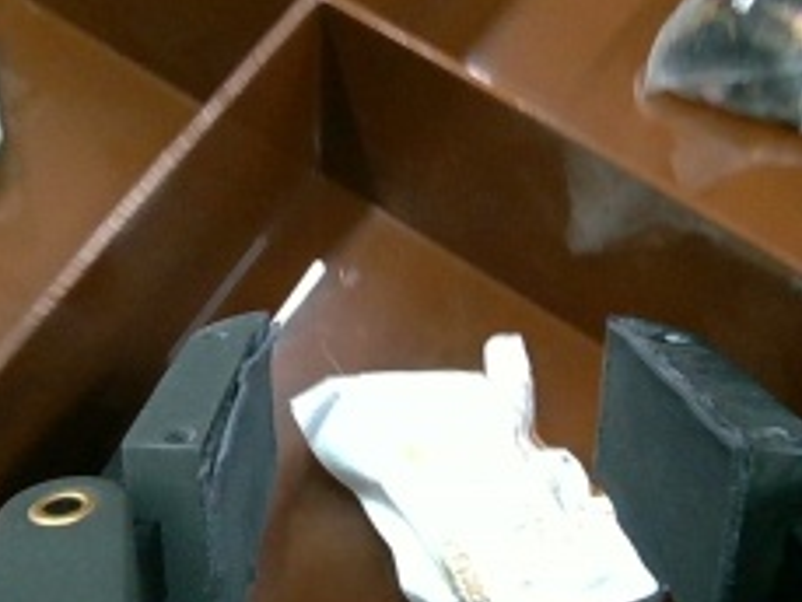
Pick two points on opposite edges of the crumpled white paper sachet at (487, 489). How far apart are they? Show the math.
True span ≈ 3.1 cm
Opposite edges: (388, 544), (563, 448)
Span in the image = √((563 - 388)² + (544 - 448)²) = 200 px
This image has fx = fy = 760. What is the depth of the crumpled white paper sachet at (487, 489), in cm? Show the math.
Distance from the camera = focal length × true span / span in the image = 760 × 3.1 / 200 = 11.8 cm
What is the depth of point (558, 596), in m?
0.11
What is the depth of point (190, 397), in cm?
7.8
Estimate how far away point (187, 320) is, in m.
0.13
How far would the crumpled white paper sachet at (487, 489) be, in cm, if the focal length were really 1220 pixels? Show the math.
Distance from the camera = focal length × true span / span in the image = 1220 × 3.1 / 200 = 18.9 cm
